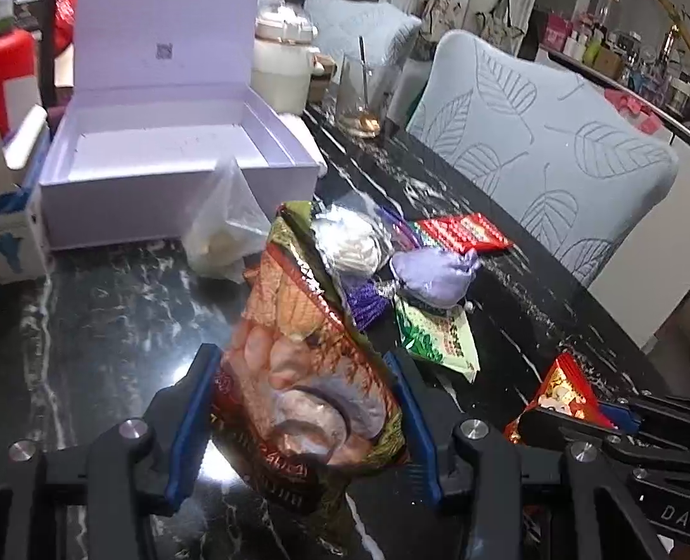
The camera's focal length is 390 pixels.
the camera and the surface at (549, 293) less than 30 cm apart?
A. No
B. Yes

A. No

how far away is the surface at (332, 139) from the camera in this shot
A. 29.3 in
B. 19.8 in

B. 19.8 in

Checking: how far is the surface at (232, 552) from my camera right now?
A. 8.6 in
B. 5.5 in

B. 5.5 in

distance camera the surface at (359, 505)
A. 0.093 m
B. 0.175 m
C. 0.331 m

B. 0.175 m

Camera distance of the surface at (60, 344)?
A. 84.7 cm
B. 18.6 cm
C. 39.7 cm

B. 18.6 cm

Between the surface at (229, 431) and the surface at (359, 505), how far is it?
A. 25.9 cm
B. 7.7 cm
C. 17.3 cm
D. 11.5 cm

D. 11.5 cm

